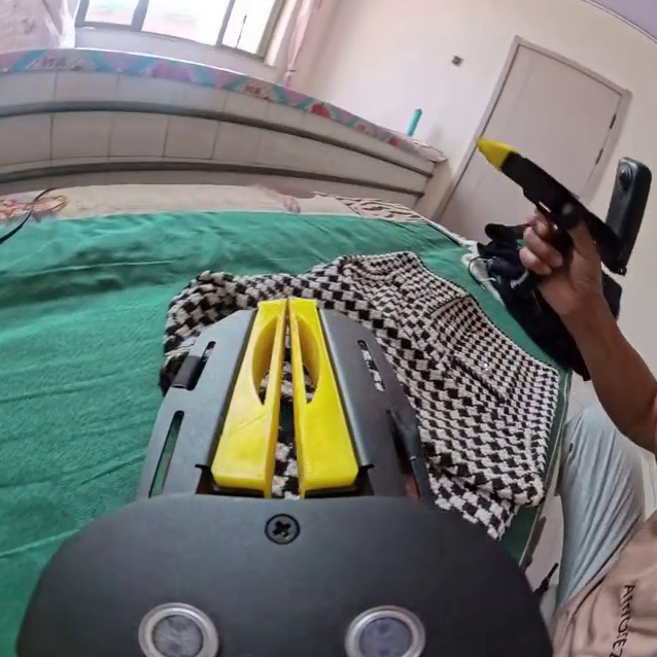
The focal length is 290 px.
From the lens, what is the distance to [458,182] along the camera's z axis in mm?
2731

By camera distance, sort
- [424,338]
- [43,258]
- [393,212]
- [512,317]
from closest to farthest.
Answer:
[43,258] < [424,338] < [512,317] < [393,212]

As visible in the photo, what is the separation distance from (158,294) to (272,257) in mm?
263

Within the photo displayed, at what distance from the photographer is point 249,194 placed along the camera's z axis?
0.879 metres

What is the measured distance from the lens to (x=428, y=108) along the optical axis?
259.8cm

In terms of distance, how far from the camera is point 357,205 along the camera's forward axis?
1.227 m

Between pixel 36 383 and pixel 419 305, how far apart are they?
67.5 centimetres

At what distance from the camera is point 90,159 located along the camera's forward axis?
2.725ft

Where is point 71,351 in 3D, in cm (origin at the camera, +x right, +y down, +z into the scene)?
(-32.2, 3.6, 27.4)

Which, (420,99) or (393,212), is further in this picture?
(420,99)

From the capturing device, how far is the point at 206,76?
92.6 cm

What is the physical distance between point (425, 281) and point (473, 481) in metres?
0.569

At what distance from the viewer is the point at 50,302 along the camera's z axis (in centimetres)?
30.9

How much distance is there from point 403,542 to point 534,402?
2.380 ft

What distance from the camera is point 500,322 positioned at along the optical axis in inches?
33.99

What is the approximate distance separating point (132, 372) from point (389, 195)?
2.823m

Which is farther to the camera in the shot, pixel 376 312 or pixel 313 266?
pixel 313 266

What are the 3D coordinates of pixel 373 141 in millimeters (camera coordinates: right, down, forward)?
(384, -1430, 1955)

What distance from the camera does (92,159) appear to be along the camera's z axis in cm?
83.8

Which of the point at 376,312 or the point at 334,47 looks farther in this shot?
the point at 334,47

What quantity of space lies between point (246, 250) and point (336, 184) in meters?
1.748

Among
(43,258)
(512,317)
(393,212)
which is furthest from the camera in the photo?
(393,212)

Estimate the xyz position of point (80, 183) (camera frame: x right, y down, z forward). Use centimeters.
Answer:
(-107.2, -62.6, 86.2)
